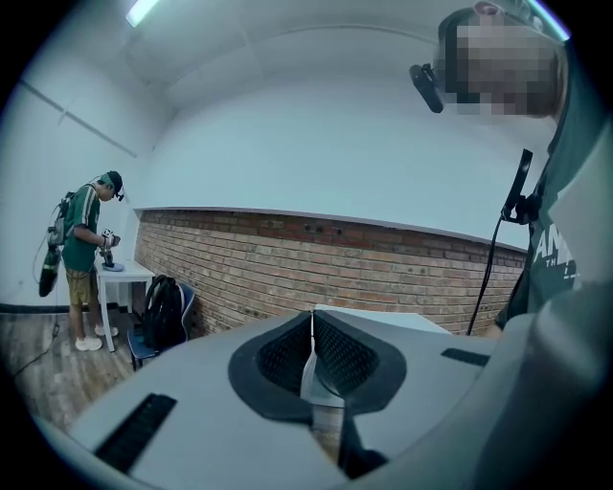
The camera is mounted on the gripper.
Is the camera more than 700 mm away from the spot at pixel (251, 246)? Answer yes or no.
Yes.
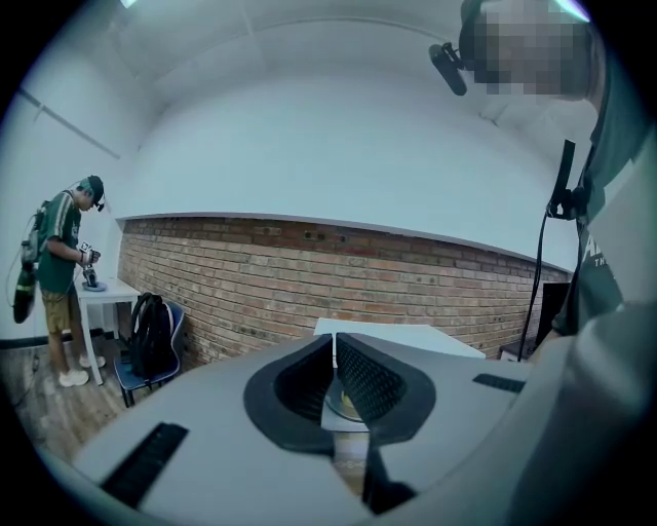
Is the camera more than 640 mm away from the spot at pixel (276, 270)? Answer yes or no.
Yes.
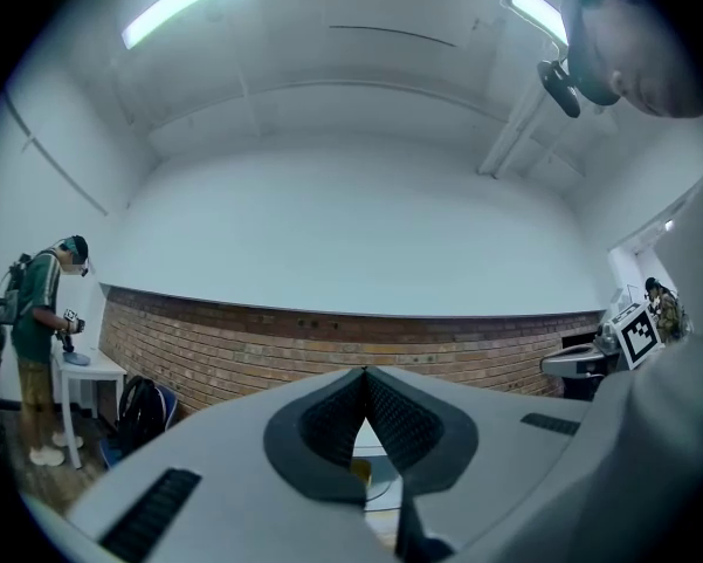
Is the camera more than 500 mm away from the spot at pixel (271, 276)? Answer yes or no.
Yes.
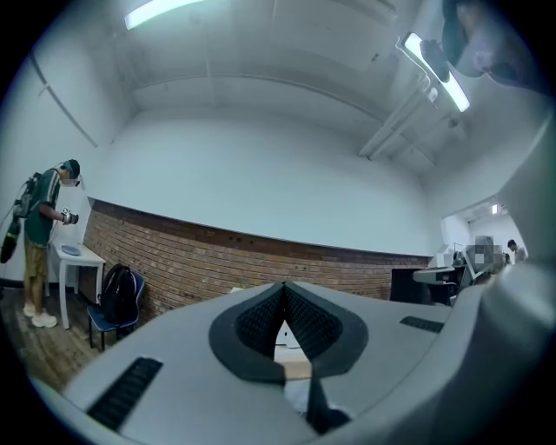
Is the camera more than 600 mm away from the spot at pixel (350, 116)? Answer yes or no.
Yes.
